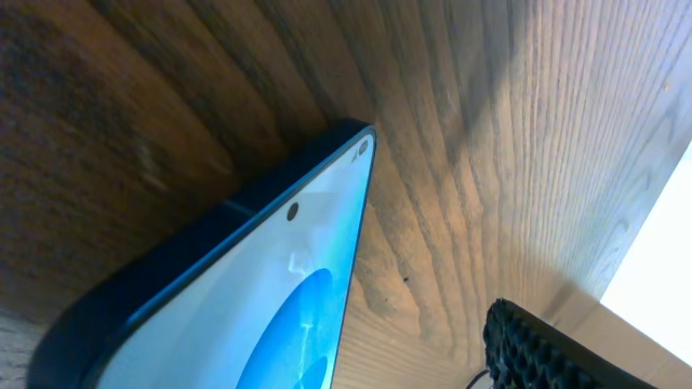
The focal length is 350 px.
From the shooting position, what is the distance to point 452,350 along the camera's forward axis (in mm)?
291

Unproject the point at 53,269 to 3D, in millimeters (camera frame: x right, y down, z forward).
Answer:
(-57, 14, 67)

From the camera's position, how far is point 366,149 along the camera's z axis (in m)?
0.090

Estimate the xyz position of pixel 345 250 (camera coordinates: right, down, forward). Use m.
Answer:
(-0.001, 0.016, 0.101)

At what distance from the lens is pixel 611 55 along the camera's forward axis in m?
0.154

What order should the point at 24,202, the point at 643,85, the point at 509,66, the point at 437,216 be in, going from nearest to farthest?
1. the point at 24,202
2. the point at 509,66
3. the point at 437,216
4. the point at 643,85

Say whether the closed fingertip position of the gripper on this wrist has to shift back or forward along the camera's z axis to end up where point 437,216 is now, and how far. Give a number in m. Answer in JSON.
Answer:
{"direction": "forward", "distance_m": 0.049}

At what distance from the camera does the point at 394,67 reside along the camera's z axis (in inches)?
3.45

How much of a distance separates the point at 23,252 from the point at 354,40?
0.247ft

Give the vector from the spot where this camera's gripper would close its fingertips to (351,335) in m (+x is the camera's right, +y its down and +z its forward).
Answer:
(0.002, 0.031, 0.066)

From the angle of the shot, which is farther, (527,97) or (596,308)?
(596,308)

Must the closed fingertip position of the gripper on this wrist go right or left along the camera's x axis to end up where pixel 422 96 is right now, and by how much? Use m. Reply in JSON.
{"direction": "right", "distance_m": 0.022}

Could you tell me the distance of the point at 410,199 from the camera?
0.411ft

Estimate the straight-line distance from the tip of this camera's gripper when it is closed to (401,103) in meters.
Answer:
0.061

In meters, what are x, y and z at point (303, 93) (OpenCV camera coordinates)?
(-0.010, -0.022, 0.077)

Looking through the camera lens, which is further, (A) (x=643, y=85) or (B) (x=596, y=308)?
(B) (x=596, y=308)

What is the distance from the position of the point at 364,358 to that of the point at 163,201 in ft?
0.490

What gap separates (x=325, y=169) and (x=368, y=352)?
14.0cm

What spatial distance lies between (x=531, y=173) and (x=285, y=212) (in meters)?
0.149

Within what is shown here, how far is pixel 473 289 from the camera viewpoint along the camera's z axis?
228 mm

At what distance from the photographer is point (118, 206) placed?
0.220 ft

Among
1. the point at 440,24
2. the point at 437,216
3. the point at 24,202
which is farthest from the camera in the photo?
the point at 437,216

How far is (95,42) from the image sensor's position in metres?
0.052

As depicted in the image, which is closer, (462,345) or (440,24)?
(440,24)

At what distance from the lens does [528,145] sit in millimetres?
157

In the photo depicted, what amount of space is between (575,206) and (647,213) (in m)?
0.374

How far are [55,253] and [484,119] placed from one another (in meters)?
0.125
